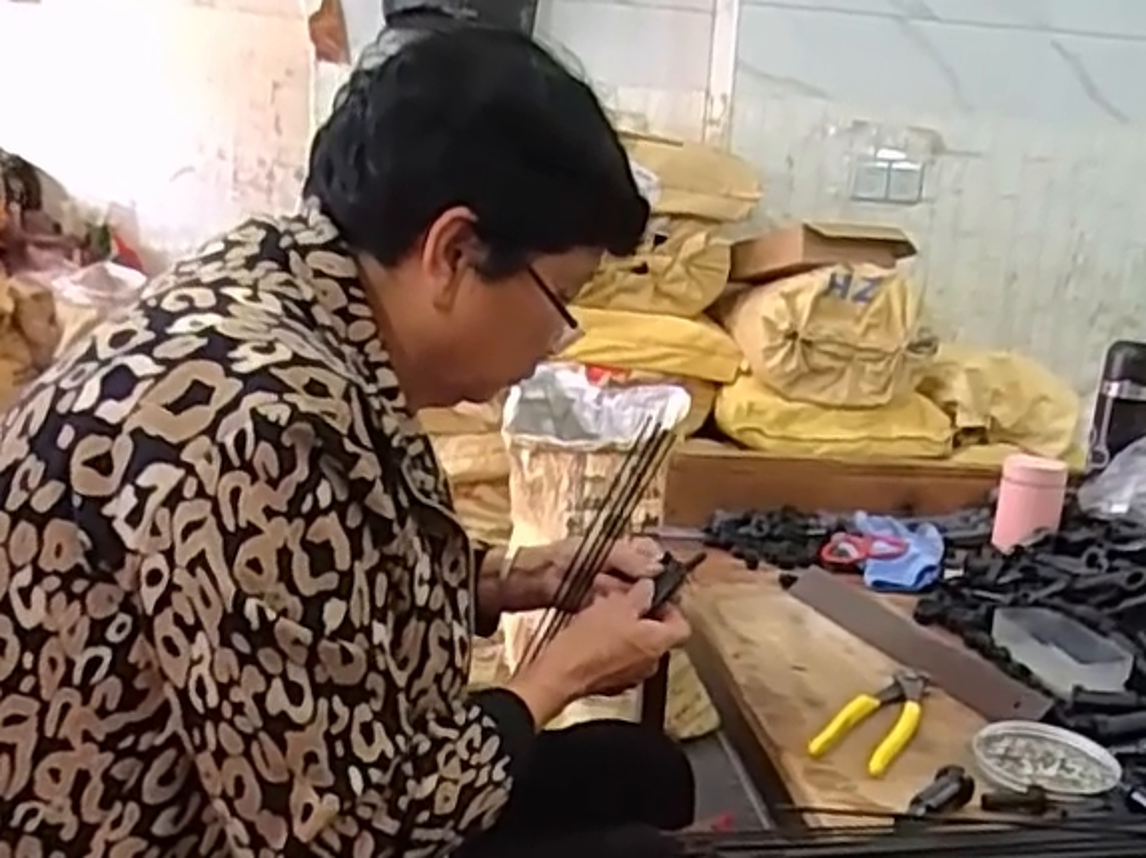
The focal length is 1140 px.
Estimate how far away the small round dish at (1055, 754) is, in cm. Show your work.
Opposite edges: (971, 751), (1121, 769)
Real size parallel to the image plane ≈ 10.3 cm
Size in pixels = √((1121 - 971)² + (769 - 751)²) = 151 px
Distance = focal length · real size / size in pixels = 1140 · 10.3 / 151 = 77.8 cm
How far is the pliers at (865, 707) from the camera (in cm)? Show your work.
Opposite edges: (905, 671), (819, 759)
Real size parallel to the image plane ≈ 8.9 cm
Size in pixels = √((905 - 819)² + (759 - 671)²) = 123 px
Distance = focal length · real size / size in pixels = 1140 · 8.9 / 123 = 82.5 cm
